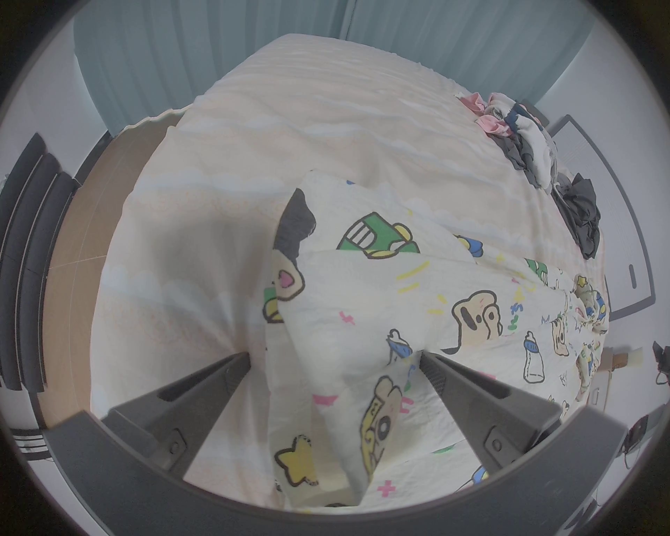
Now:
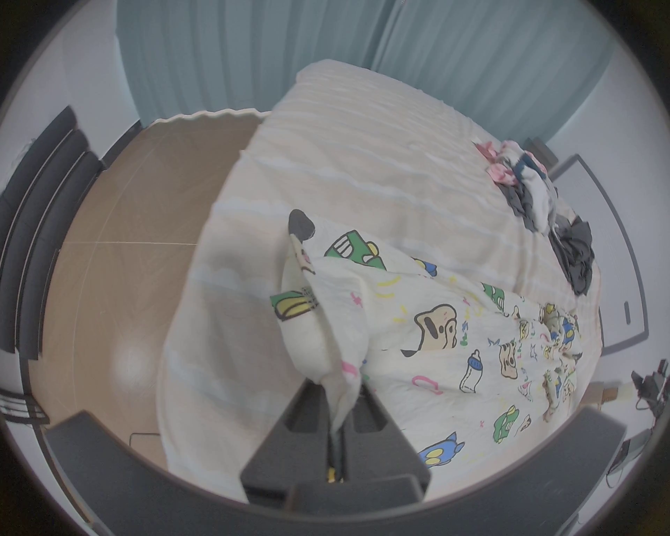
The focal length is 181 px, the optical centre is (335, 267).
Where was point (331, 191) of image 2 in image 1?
[260, 140]
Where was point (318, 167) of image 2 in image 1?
[249, 119]
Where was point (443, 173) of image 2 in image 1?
[422, 117]
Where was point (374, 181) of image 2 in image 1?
[324, 123]
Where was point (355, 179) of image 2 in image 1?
[297, 124]
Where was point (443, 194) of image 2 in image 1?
[424, 137]
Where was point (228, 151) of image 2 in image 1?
hidden
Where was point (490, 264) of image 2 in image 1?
[498, 220]
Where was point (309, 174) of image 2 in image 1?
[235, 128]
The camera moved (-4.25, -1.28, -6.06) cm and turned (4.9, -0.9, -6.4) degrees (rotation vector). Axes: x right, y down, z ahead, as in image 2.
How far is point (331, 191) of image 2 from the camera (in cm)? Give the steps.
Match in image 1: (260, 140)
Lens distortion: too large to triangulate
Depth by eye ≈ 19.1 cm
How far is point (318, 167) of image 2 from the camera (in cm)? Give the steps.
Match in image 1: (249, 119)
Lens distortion: too large to triangulate
Depth by eye ≈ 20.3 cm
